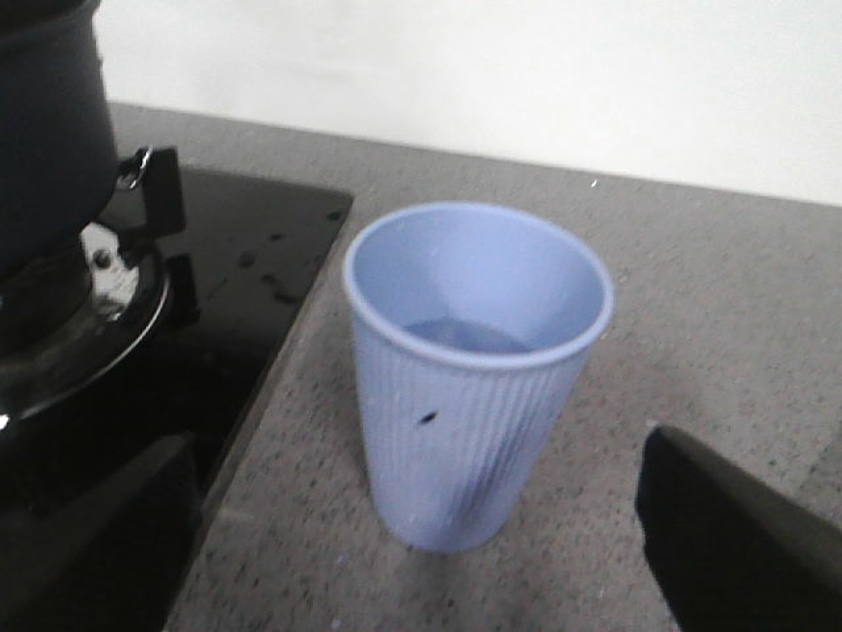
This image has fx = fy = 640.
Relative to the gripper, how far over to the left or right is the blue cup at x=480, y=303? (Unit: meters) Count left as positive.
-0.022
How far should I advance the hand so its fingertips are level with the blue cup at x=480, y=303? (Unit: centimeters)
13.3
